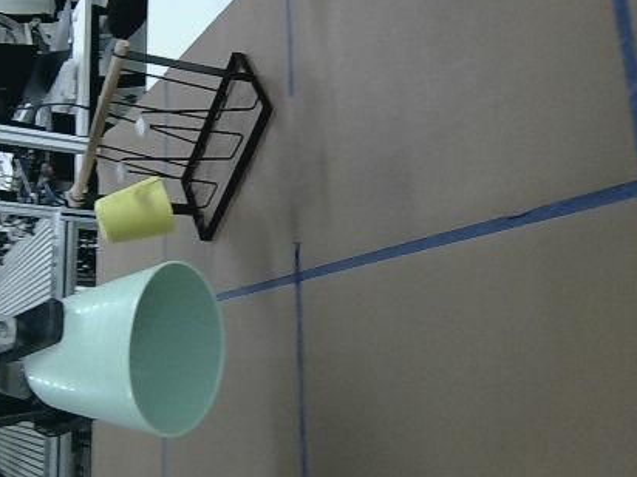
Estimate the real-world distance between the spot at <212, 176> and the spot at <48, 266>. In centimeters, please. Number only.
124.5
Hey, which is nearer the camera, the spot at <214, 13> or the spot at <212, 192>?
spot at <212, 192>
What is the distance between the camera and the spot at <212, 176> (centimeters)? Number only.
97.1
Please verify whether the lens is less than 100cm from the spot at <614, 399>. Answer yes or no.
Yes
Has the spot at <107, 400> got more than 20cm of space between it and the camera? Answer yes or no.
Yes
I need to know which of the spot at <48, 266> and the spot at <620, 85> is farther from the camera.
spot at <48, 266>
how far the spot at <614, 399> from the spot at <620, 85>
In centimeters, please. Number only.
19.0
